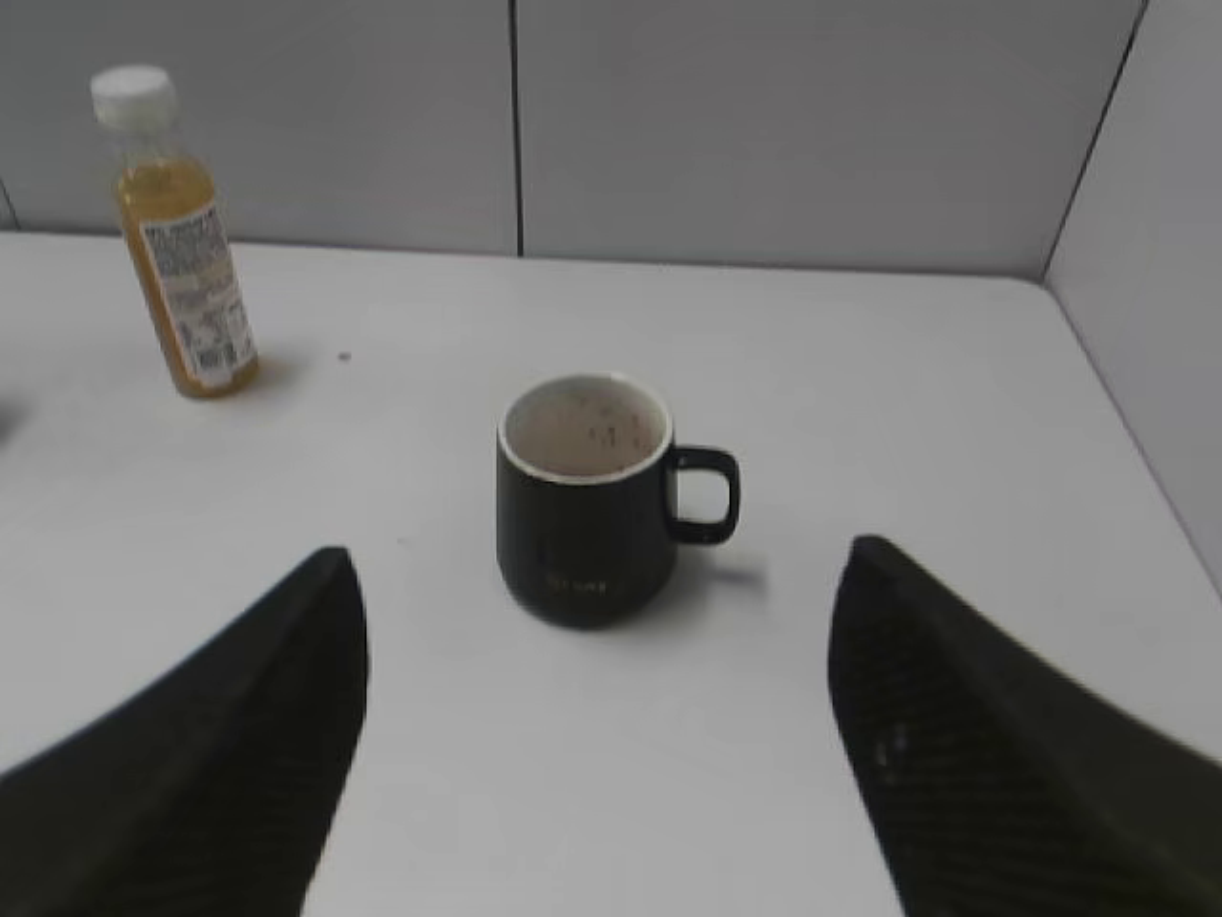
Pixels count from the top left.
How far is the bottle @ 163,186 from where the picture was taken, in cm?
49.5 centimeters

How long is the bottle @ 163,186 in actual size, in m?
0.185 meters

